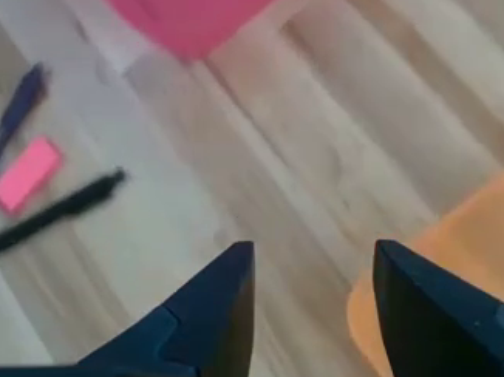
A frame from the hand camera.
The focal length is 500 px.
From the point of view of a person staring straight into this camera, is the pink eraser toward their right or left?
A: right
B: left
A
I want a half-size crop that excludes the pink eraser. Which half do I discard, right or left?
A: right
B: left
B
